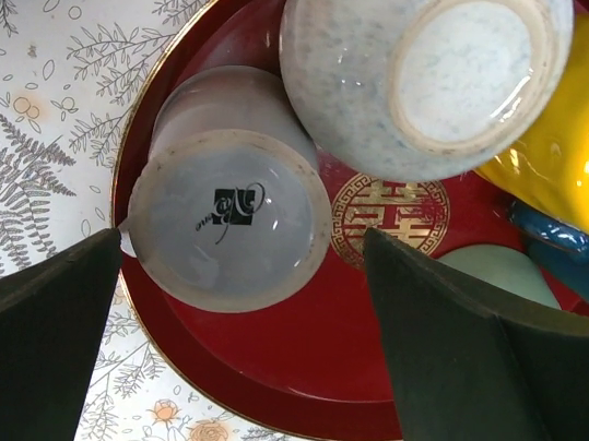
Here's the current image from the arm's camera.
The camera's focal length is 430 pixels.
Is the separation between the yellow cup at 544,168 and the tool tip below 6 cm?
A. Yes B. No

B. No

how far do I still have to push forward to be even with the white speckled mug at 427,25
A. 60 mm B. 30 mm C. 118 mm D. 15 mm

B. 30 mm

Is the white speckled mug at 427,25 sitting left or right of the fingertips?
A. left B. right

B. right

